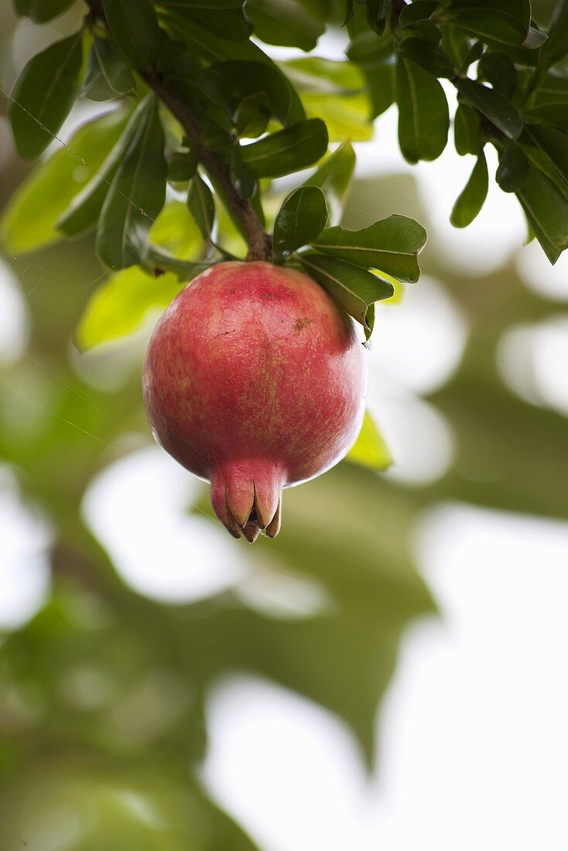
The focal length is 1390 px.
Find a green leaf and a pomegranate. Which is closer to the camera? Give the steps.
Green leaf: pixel (135, 194), depth ≈ 54.7 cm
Pomegranate: pixel (253, 387), depth ≈ 46.0 cm
Compare the depths: 46.0 < 54.7
Answer: pomegranate
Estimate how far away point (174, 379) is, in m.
0.47
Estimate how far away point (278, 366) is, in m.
0.46
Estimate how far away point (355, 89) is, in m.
0.65
